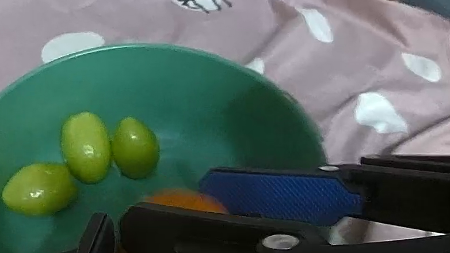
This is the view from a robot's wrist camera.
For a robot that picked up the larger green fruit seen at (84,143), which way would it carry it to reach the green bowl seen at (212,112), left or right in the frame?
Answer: right
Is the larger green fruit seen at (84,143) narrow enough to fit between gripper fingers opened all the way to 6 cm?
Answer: yep
